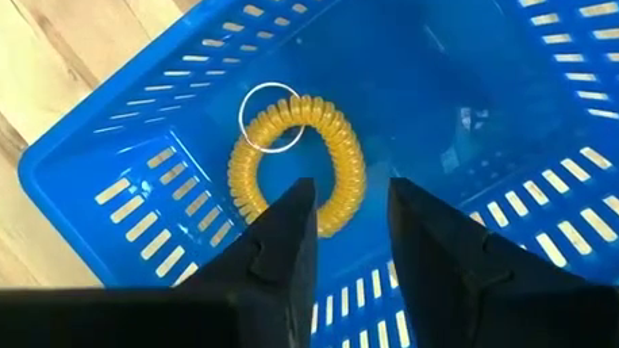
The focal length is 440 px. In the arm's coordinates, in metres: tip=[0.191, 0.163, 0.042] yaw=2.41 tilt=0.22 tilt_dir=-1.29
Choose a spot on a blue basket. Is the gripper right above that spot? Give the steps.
Blue basket: pixel (553, 50)
Where the gripper would land: (375, 135)
Offset right in the picture ≈ 0.055 m
Offset up in the picture ≈ 0.031 m
Picture right, in the arm's axes = (cos(yaw), sin(yaw)) = (cos(2.41), sin(2.41)) = (-0.744, 0.668)
Picture up, in the arm's axes = (-sin(yaw), cos(yaw)) = (-0.668, -0.744)
Move = offset right × picture right + offset up × picture up = 0.055 × (-0.744, 0.668) + 0.031 × (-0.668, -0.744) = (-0.062, 0.014) m
Target = tip + move = (0.191, 0.163) + (-0.062, 0.014) = (0.129, 0.177) m
Length of the move = √((-0.062)² + 0.014²) = 0.064 m
Lined up (within 0.02 m)? 0.064 ≥ 0.02, so no
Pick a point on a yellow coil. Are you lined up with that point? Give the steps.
Yellow coil: pixel (299, 167)
Where the gripper would land: (375, 135)
Offset right in the picture ≈ -0.028 m
Offset up in the picture ≈ -0.013 m
Picture right, in the arm's axes = (cos(yaw), sin(yaw)) = (cos(2.41), sin(2.41)) = (-0.744, 0.668)
Picture up, in the arm's axes = (-sin(yaw), cos(yaw)) = (-0.668, -0.744)
Move = offset right × picture right + offset up × picture up = -0.028 × (-0.744, 0.668) + (-0.013) × (-0.668, -0.744) = (0.030, -0.009) m
Target = tip + move = (0.191, 0.163) + (0.030, -0.009) = (0.221, 0.154) m
Length of the move = √(0.030² + (-0.009)²) = 0.031 m
Lined up (within 0.02 m)? 0.031 ≥ 0.02, so no
